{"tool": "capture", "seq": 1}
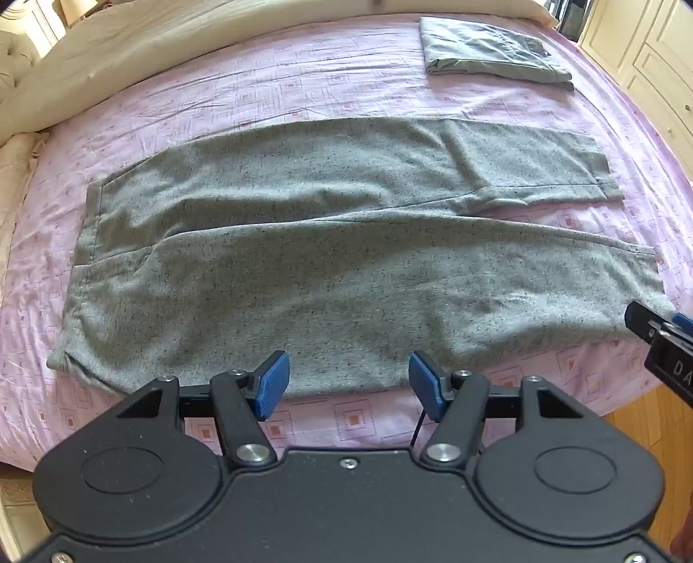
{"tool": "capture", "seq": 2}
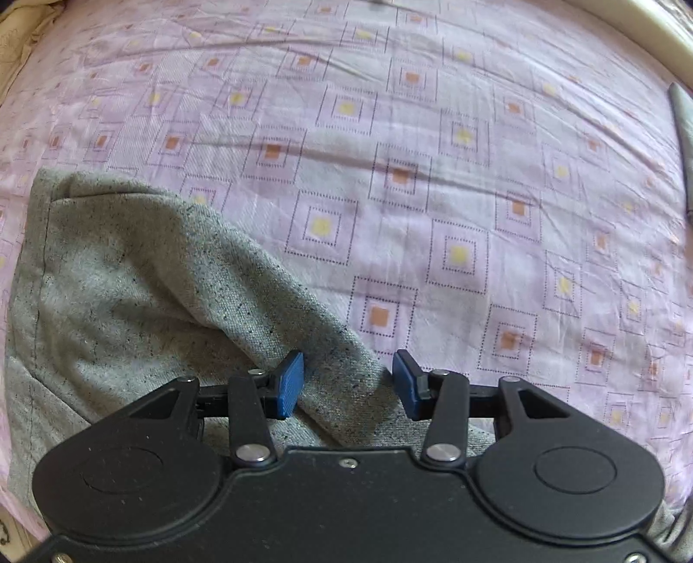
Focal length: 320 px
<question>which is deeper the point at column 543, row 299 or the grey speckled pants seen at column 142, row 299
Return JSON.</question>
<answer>{"answer": "point at column 543, row 299"}</answer>
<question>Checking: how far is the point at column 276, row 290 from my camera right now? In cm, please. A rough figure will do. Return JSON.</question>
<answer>{"answer_cm": 15}</answer>
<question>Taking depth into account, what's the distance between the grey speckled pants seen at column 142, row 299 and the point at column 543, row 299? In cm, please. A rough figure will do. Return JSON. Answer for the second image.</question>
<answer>{"answer_cm": 23}</answer>
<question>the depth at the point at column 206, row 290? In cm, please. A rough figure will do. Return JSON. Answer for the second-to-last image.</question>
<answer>{"answer_cm": 32}</answer>
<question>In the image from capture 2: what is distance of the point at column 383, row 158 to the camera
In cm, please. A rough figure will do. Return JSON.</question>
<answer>{"answer_cm": 19}</answer>
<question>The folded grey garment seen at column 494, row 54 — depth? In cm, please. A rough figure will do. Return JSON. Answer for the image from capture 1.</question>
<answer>{"answer_cm": 45}</answer>
